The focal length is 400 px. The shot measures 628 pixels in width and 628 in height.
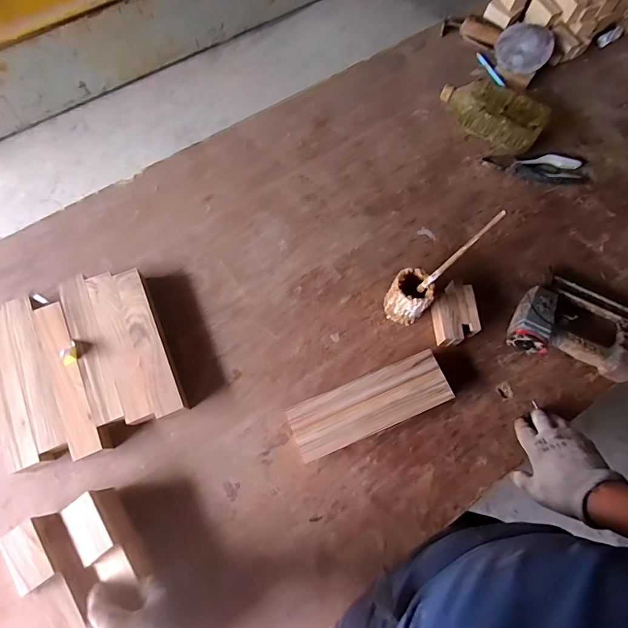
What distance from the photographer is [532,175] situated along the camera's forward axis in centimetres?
79.4

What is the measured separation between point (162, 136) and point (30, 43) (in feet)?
1.664

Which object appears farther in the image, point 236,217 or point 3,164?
point 3,164

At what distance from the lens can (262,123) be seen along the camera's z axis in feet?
2.669

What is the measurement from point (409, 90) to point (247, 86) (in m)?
1.149

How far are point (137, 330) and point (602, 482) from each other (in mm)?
675

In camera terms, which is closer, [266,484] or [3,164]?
[266,484]

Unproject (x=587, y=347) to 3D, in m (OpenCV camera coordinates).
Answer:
(0.437, 0.054, 0.642)

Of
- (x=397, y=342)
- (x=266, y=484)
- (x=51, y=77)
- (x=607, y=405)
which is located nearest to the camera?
(x=266, y=484)

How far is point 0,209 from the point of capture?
1.530 metres

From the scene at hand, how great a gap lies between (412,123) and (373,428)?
24.68 inches

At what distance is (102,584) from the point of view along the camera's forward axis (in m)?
0.510

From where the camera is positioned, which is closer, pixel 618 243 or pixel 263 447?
pixel 263 447

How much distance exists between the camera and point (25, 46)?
1432 mm

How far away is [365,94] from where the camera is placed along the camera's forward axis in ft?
2.739

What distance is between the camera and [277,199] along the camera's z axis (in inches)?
30.72

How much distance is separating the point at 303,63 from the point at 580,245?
152.3cm

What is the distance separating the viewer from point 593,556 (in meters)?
0.290

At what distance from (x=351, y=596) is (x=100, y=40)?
76.97 inches

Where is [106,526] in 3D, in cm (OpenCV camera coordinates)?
(-27.9, 28.7, 54.1)

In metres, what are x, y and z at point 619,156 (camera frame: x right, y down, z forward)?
(0.610, -0.316, 0.801)

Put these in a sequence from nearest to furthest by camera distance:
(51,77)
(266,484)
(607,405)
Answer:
1. (266,484)
2. (607,405)
3. (51,77)

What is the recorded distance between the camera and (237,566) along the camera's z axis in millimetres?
565
